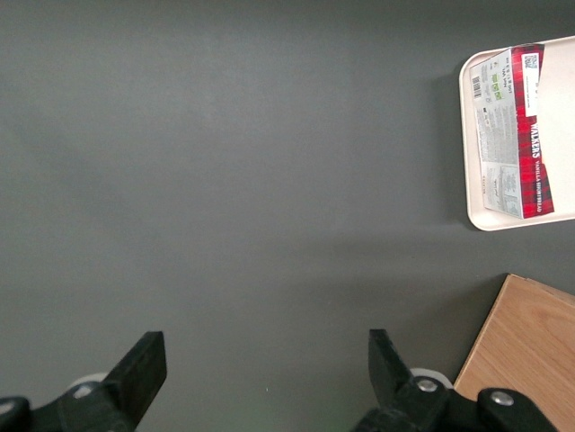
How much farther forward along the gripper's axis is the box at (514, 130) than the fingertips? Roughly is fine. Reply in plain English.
Still 0.30 meters.
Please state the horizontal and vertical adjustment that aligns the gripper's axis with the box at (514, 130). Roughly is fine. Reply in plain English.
You'd move 0.30 meters to the right and 0.12 meters up.
